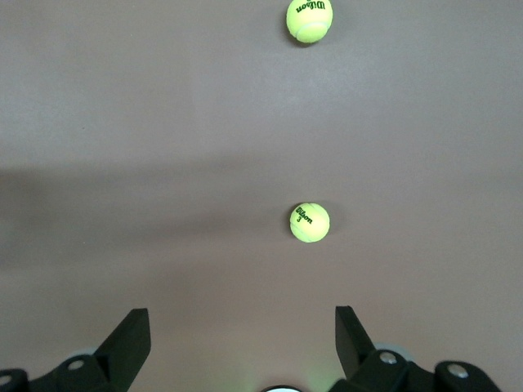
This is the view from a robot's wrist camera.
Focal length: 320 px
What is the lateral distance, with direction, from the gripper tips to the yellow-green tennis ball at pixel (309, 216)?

3.6 inches to the right

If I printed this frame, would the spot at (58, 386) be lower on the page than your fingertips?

yes

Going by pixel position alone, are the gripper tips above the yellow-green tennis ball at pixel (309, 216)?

no

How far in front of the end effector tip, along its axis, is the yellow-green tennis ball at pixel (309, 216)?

14.2 inches

